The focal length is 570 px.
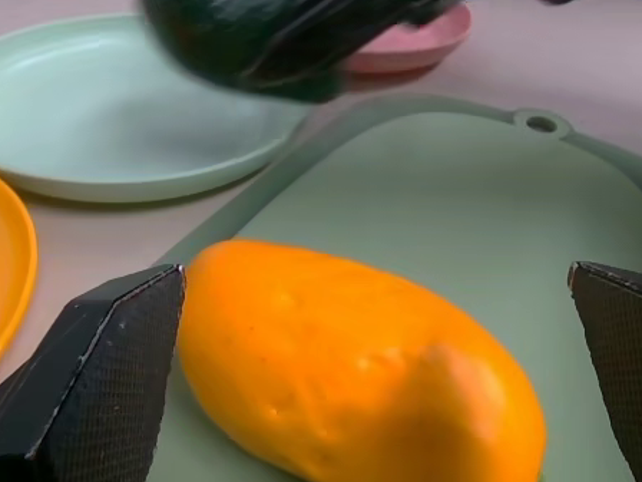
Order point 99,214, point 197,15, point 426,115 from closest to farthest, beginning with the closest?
point 197,15 < point 99,214 < point 426,115

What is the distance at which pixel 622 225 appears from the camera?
0.261 m

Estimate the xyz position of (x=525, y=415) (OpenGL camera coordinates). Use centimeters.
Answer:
(4.4, -3.8, -12.2)

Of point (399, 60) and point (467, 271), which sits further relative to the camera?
point (399, 60)

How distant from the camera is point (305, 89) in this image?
0.227 metres

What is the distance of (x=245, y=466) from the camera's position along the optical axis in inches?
6.07

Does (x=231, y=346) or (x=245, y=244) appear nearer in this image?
(x=231, y=346)

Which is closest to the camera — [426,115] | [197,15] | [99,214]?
[197,15]

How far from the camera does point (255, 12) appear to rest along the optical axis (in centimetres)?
19.5

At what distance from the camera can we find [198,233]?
0.775 feet

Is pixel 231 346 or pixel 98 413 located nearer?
pixel 98 413

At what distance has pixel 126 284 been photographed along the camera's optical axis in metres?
0.085

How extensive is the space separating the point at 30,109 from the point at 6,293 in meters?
0.146

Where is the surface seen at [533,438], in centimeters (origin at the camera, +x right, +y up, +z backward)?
(4.6, -4.3, -12.2)

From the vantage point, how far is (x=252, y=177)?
26.7 centimetres

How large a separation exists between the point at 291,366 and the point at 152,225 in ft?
0.443

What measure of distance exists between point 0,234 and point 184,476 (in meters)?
0.119

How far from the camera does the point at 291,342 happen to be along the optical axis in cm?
13.0

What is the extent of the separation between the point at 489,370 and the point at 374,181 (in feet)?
0.531

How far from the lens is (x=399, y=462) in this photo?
11.7 cm

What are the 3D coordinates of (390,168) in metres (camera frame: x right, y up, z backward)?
(0.035, 0.037, -0.285)

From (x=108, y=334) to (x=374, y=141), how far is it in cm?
24.7

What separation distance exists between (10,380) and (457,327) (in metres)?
0.096
